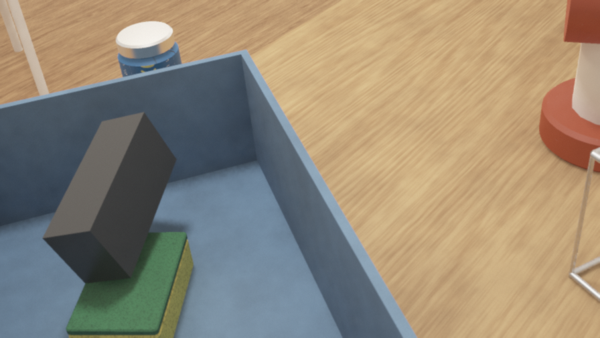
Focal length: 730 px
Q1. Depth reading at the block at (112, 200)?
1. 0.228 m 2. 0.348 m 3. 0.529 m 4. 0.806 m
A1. 3.

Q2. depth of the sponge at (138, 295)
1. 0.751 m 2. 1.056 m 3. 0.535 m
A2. 3.

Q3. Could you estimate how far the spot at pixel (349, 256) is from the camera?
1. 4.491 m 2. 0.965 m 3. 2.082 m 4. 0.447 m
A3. 4.

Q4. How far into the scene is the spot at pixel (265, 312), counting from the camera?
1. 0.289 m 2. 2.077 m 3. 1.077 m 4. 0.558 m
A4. 4.

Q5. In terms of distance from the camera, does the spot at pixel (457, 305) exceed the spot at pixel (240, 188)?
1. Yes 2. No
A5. 2.

